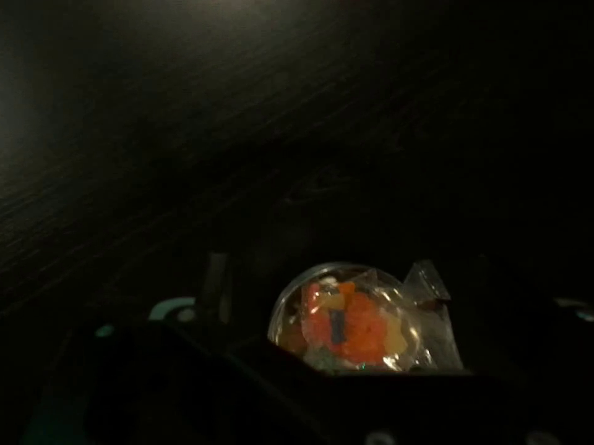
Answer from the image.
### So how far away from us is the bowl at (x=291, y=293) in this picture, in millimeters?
Approximately 370 mm.

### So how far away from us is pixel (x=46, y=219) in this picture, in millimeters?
Approximately 343 mm.

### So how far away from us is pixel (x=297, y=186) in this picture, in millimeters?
Approximately 380 mm.

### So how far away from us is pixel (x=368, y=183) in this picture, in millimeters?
Approximately 394 mm.

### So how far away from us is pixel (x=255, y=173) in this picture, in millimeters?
Approximately 370 mm.

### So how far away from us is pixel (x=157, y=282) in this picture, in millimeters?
Approximately 372 mm.

